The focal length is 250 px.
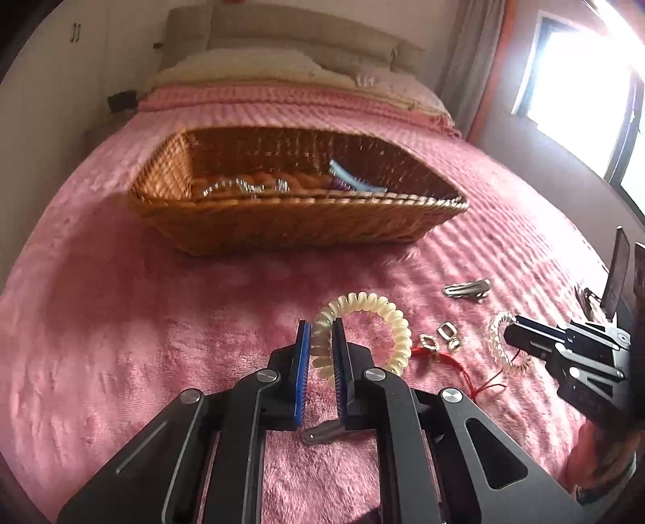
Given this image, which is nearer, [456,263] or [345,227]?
[345,227]

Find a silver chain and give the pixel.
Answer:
[242, 186]

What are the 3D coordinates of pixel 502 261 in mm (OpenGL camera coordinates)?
(236, 6, -264)

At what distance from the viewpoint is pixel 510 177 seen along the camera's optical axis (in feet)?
2.628

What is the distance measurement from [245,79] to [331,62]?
2.227ft

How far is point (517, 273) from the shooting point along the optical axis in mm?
255

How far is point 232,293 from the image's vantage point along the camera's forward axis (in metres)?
0.159

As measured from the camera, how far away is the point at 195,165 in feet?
0.796

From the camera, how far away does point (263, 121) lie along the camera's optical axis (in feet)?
1.593

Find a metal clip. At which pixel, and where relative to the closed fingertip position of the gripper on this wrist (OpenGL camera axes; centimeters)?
(327, 433), offset (0.2, -5.2, 2.2)

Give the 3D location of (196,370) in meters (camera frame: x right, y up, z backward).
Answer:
(-0.071, -0.058, -0.117)

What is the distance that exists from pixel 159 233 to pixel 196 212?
0.094 metres

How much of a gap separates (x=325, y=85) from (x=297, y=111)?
1.563 ft

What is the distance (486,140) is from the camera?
1.533 m

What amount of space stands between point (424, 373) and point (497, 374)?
73 mm

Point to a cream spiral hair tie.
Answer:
[387,317]

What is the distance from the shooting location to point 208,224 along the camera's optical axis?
13.8 cm

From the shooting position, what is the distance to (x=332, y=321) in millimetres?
120

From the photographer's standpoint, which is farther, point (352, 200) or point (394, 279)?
point (394, 279)

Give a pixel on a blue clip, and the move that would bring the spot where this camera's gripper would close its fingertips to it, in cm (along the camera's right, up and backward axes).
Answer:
(355, 181), offset (3.4, 12.3, -11.5)

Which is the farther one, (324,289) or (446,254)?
(446,254)

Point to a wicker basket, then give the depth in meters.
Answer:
[282, 226], 0.161 meters
